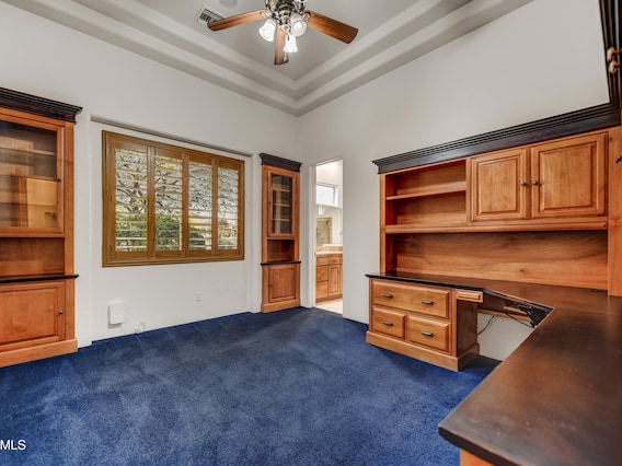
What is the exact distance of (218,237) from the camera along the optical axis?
420cm

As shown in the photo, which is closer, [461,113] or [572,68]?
[572,68]

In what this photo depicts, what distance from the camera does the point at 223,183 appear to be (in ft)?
14.0

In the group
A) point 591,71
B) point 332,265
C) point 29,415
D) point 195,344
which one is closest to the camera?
point 29,415

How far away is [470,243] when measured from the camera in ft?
10.1

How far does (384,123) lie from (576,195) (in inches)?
86.8

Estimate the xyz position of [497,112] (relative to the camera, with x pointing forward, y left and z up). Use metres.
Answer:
(2.99, -1.78, 1.16)

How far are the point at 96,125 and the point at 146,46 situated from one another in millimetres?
1026

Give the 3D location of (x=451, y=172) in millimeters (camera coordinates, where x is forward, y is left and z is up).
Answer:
(3206, -1442, 626)

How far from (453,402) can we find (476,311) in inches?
43.4

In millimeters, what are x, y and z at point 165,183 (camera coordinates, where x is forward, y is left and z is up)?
(3672, 1790, 611)

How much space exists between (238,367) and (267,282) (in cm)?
194

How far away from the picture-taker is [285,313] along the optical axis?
14.7 ft

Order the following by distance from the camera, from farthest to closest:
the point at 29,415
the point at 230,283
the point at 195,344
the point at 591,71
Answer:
the point at 230,283 > the point at 195,344 > the point at 591,71 > the point at 29,415

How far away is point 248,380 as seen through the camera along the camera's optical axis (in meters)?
2.42

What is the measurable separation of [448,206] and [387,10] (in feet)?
6.96

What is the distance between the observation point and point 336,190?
6.69 m

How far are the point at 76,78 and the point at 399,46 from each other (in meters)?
3.48

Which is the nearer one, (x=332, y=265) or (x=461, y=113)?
(x=461, y=113)

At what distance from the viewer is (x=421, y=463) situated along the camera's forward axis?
5.24ft

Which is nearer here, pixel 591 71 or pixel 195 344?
pixel 591 71

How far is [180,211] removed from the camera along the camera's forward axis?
3.79 meters

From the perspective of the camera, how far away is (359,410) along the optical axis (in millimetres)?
2032
